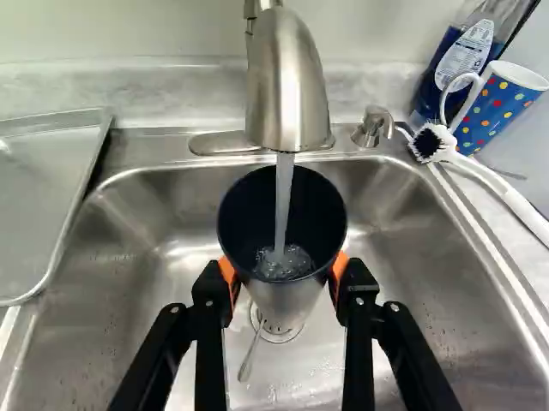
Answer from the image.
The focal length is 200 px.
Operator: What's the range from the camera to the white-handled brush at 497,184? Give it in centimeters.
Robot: Roughly 32.8 centimeters from the viewpoint.
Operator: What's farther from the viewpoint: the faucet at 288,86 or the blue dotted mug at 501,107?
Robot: Looks like the blue dotted mug.
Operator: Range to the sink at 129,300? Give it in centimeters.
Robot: Around 34.8 centimeters.
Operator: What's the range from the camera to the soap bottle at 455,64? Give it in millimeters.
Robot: Somewhere near 333 millimeters.
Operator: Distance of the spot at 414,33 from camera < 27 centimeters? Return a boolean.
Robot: False
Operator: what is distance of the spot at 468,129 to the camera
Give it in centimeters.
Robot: The depth is 34.0 centimeters.
